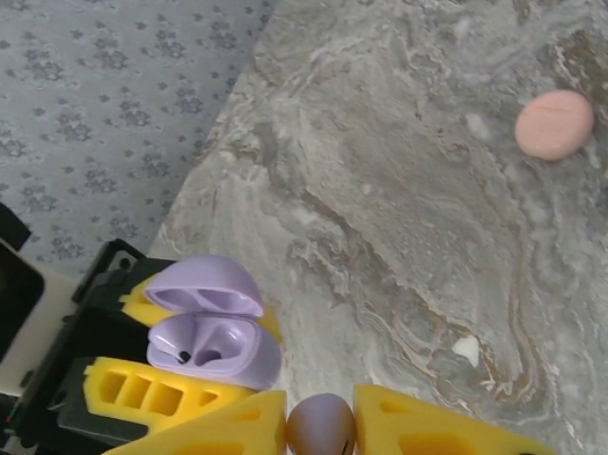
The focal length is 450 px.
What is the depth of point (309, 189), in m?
0.49
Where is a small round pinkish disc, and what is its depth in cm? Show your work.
Position in the image: (554, 125)
Edge pixels: (531, 102), (578, 148)
Apparent size = √((578 − 531)² + (148 − 102)²) = 66 px
Actual size ≈ 4.6 cm
Distance = focal length × actual size / apparent size = 450 × 4.6 / 66 = 31.4 cm
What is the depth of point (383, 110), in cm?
44.9
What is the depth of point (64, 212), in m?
0.66
